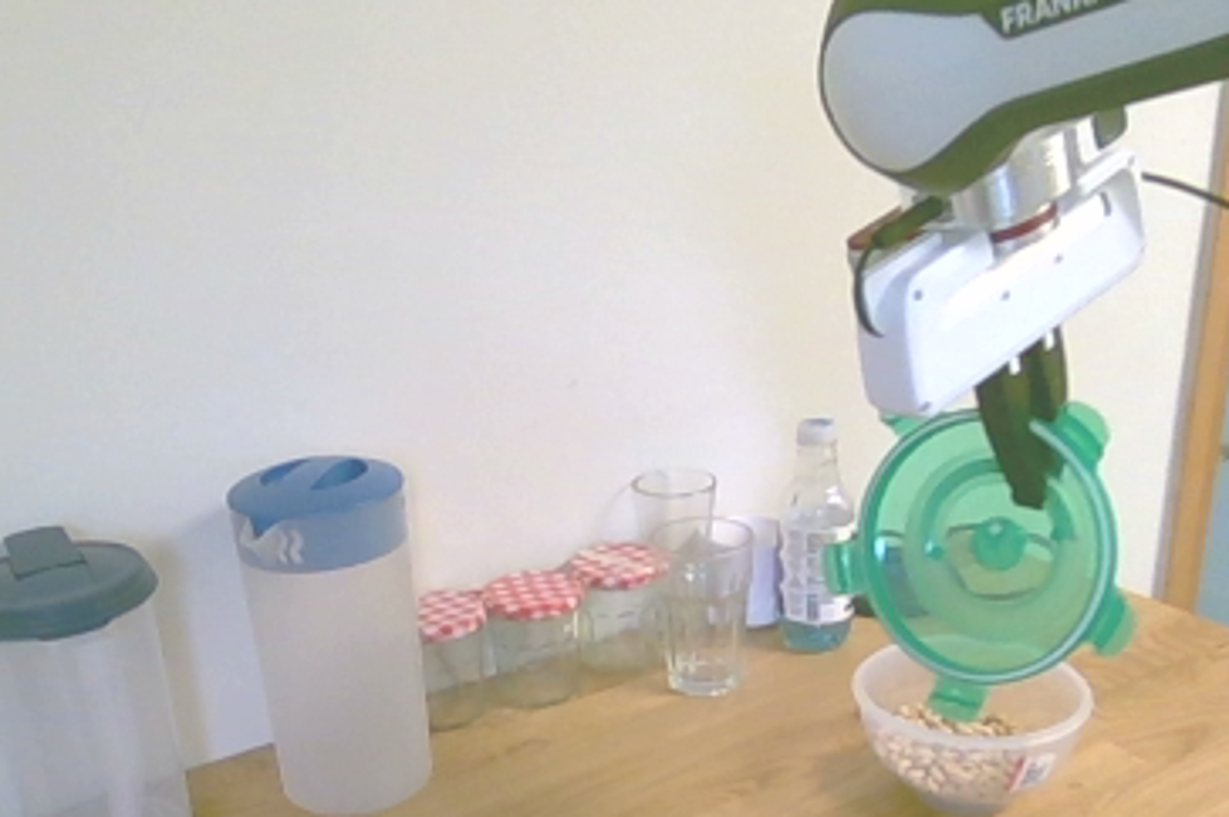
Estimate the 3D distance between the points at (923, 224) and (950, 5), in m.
0.179
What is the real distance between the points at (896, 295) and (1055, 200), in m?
0.103
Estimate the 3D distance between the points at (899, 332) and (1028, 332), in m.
0.094
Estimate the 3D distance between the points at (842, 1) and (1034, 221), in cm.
18.8
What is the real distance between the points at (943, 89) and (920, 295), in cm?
15.8
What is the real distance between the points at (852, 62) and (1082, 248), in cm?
24.4
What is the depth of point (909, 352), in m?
0.659
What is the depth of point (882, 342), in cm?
66.6
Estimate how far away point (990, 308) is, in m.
0.682
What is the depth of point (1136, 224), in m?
0.726
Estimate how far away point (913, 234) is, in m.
0.661
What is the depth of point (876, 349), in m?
0.672
